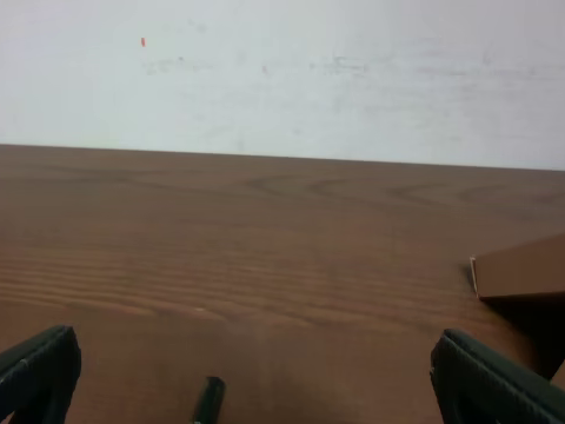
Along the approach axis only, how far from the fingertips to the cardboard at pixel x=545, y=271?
I'd say 16.0 cm.
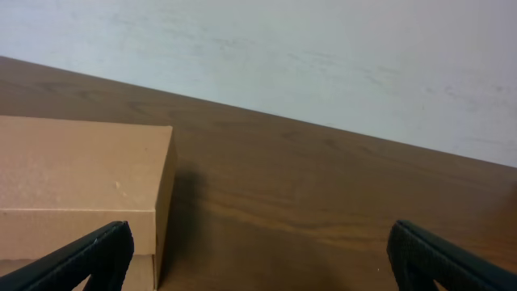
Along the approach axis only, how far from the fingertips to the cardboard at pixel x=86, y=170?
I'd say 10.6 cm.
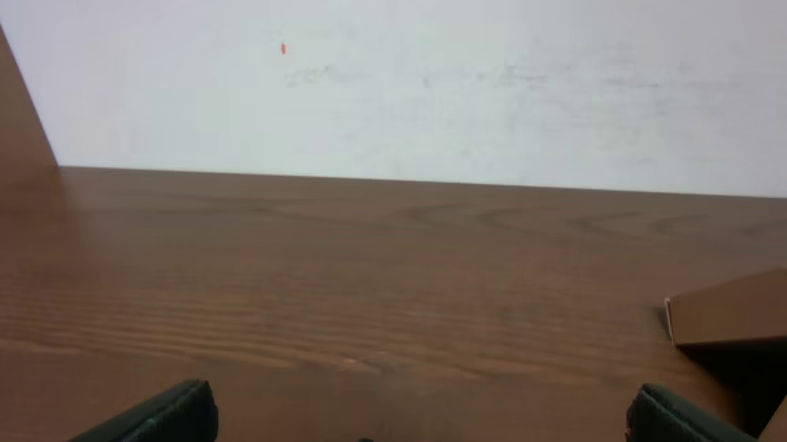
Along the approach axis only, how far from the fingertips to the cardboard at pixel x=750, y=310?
I'd say 16.4 cm.
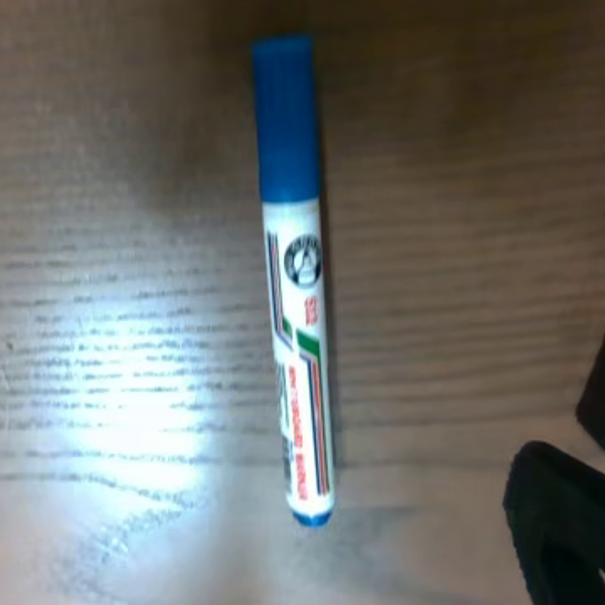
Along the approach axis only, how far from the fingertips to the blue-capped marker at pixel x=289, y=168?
I'd say 6.3 cm.
